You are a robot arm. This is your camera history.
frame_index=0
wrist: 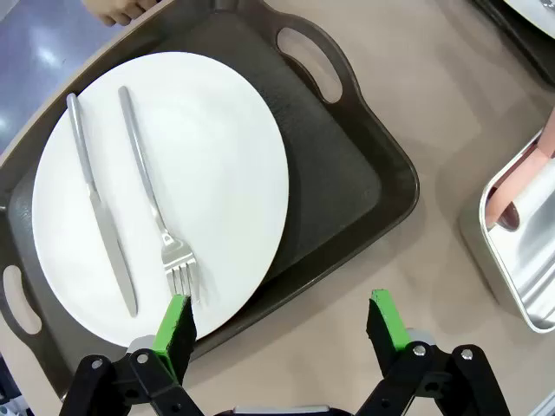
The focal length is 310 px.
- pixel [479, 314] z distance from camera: 213 millimetres.
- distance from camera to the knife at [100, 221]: 241 millimetres.
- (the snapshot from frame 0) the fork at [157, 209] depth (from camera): 238 millimetres.
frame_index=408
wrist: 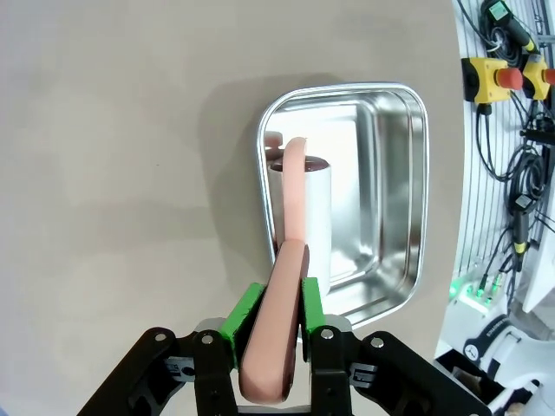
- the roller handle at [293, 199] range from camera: 183 millimetres.
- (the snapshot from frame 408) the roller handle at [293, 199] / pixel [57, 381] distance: 289 millimetres.
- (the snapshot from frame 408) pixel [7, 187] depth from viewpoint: 170 millimetres.
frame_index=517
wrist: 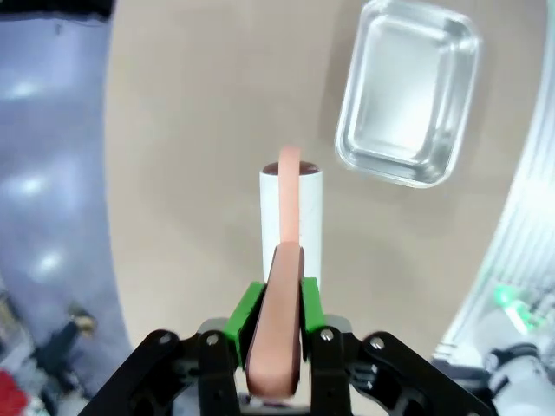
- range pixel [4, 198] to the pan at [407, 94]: 2635 millimetres.
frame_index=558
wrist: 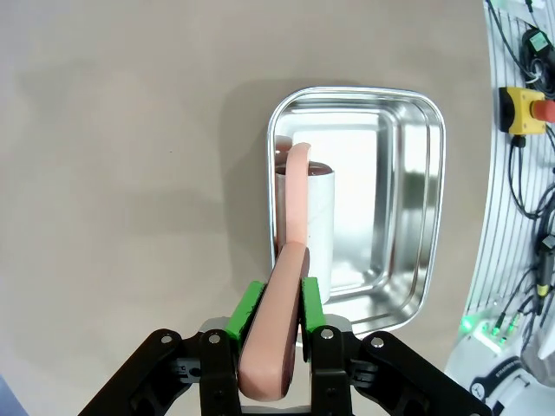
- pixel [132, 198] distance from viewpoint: 223 millimetres.
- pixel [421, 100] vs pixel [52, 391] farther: Pixel [52, 391].
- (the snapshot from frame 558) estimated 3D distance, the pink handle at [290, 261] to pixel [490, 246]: 514 millimetres.
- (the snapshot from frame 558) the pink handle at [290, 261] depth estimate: 164 millimetres.
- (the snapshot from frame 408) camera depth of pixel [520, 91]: 509 millimetres.
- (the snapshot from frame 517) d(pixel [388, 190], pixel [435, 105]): 120 millimetres.
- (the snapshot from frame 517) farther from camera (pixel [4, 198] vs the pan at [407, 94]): Pixel [4, 198].
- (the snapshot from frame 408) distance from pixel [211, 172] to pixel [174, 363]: 148 millimetres.
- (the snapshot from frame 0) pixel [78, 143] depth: 247 millimetres.
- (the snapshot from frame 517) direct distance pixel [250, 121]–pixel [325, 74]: 109 millimetres.
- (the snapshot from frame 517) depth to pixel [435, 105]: 319 millimetres.
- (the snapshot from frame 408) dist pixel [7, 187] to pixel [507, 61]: 754 millimetres.
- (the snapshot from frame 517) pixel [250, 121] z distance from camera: 379 millimetres.
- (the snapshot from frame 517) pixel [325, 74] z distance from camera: 338 millimetres.
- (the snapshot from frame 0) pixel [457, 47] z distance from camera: 239 millimetres.
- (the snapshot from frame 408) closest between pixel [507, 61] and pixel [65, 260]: Pixel [65, 260].
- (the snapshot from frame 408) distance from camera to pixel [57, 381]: 225 millimetres.
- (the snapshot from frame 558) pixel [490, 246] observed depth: 495 millimetres.
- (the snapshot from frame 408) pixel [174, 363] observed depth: 98 millimetres.
